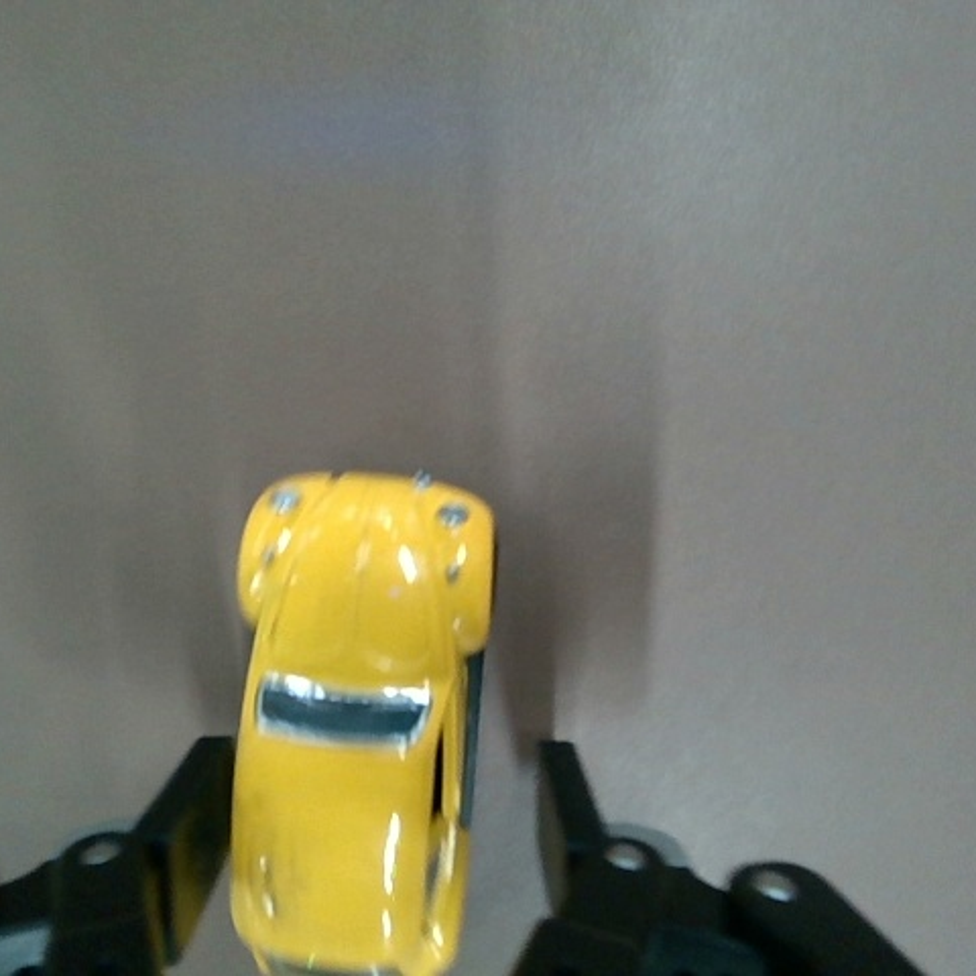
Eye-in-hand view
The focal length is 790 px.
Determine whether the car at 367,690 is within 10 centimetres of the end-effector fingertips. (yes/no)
Yes
